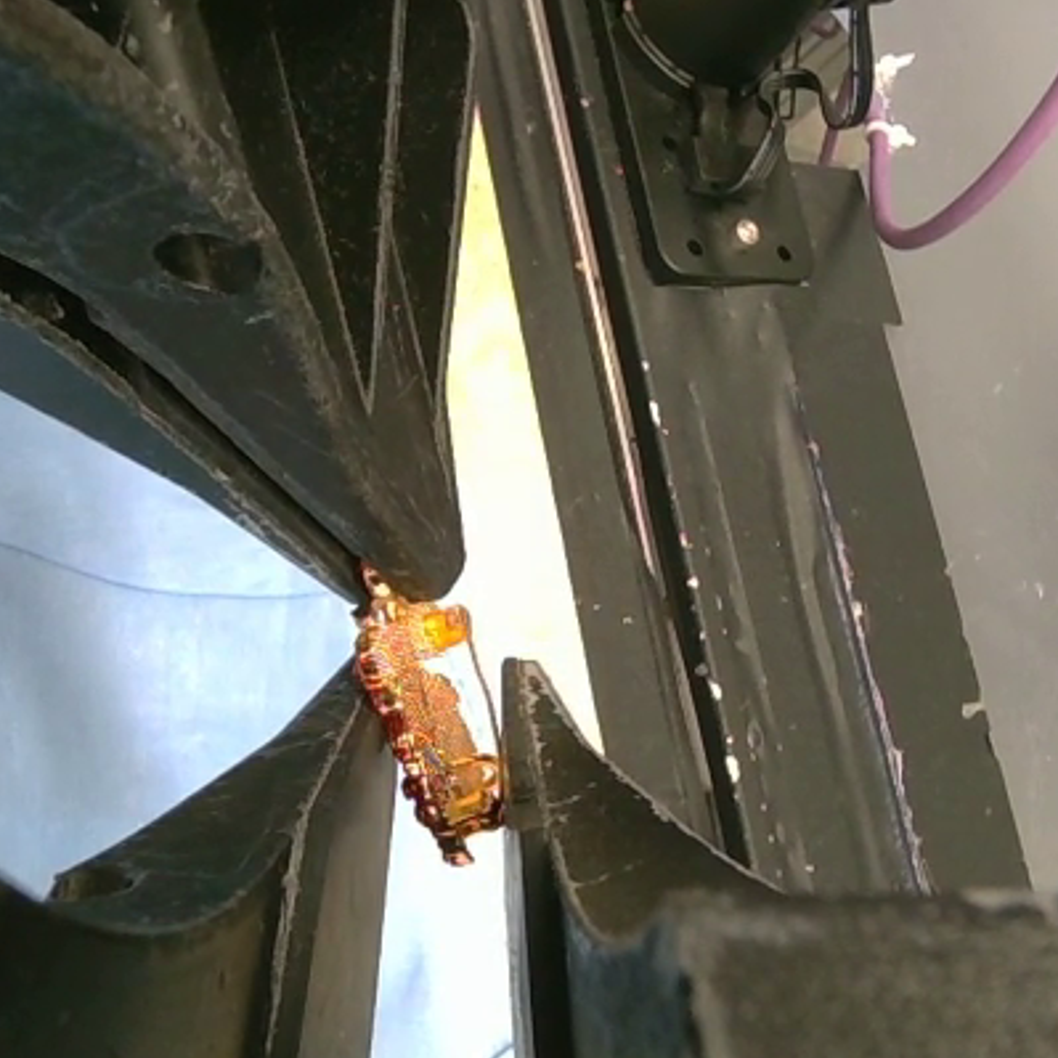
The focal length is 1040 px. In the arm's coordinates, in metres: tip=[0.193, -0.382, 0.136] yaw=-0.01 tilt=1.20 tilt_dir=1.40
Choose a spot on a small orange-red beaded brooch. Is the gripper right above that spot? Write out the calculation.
Small orange-red beaded brooch: pixel (454, 783)
Spot straight below the gripper: (271, 751)
Error right in the picture ≈ -0.007 m (measured parallel to the ground, though from here the point appears right of the landing spot)
Error up in the picture ≈ -0.016 m
Picture right, in the arm's axes = (cos(yaw), sin(yaw)) = (cos(-0.01), sin(-0.01)) = (1.000, -0.010)
Picture up, in the arm's axes = (-sin(yaw), cos(yaw)) = (0.010, 1.000)
Move = error right · picture right + error up · picture up = -0.007 · (1.000, -0.010) + (-0.016) · (0.010, 1.000) = (-0.007, -0.016) m
Goal = tip + move = (0.193, -0.382) + (-0.007, -0.016) = (0.186, -0.398) m
Distance to move = √((-0.007)² + (-0.016)²) = 0.017 m
Lined up (within 0.02 m)? 0.017 < 0.02, so yes
